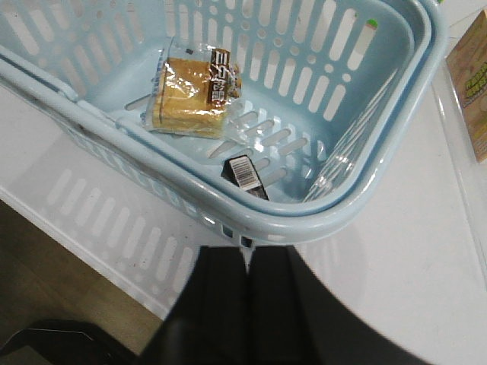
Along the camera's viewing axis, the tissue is 13.4 in out.
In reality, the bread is 3.3 in wide.
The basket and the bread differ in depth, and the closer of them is the basket.
